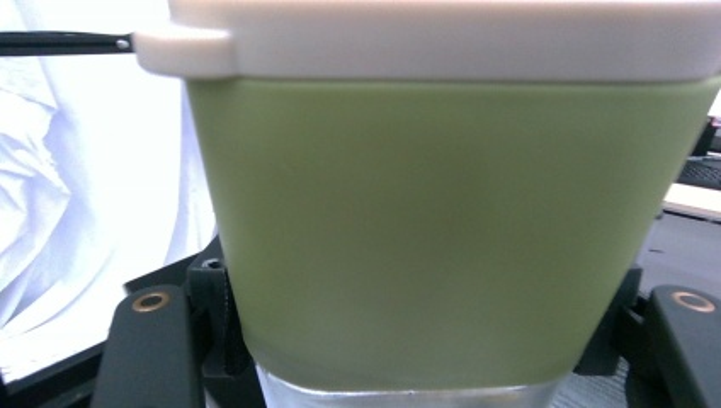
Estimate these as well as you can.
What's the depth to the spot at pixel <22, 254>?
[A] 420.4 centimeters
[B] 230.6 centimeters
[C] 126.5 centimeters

C

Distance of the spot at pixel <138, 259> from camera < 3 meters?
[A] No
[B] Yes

B

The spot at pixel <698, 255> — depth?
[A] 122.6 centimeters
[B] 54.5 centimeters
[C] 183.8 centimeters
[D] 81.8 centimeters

A

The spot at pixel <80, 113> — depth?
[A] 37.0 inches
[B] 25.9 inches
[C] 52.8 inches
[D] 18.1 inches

C

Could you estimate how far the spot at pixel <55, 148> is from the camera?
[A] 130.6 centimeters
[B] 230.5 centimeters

A

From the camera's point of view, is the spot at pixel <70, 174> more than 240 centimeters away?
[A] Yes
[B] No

B

